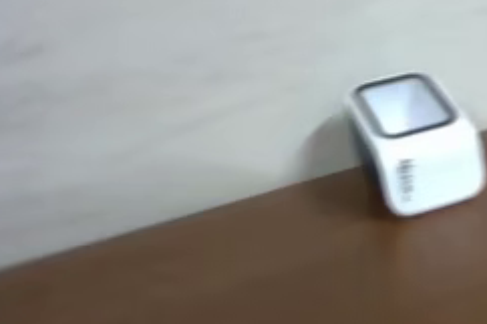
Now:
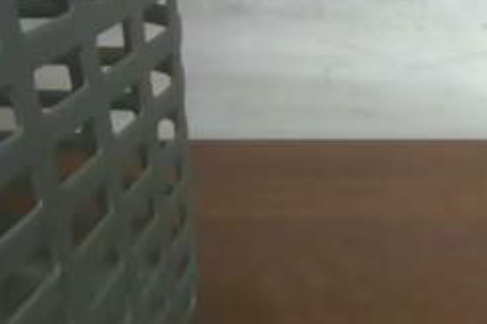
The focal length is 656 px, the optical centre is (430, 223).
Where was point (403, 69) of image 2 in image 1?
[108, 161]
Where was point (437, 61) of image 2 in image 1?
[142, 144]
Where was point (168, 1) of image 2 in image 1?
out of view
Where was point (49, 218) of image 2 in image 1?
out of view
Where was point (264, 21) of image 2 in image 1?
out of view
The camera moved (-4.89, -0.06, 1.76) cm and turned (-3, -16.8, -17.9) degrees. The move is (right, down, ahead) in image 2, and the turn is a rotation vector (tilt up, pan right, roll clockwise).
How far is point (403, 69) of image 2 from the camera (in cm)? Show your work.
Same point in image 1: (108, 161)
Lens distortion: small
Without the rotation = (108, 161) rotated by (3, 16.8, 17.9) degrees = (353, 73)
Parallax in x = 353 − 403 = -50 px
Pixels from centre = 353 − 430 = -77 px
Depth = (focal length × move right − pixels from centre × move ahead) / parallax = (656 × (-4.89) − (-77) × 1.76) / (-50) = (-3207.84 − (-135.52)) / (-50) = -3072.32 / (-50) = 61.4 cm
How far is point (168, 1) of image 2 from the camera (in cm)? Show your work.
Same point in image 1: out of view, so can't triangulate
Estimated depth ≈ 26.2 cm
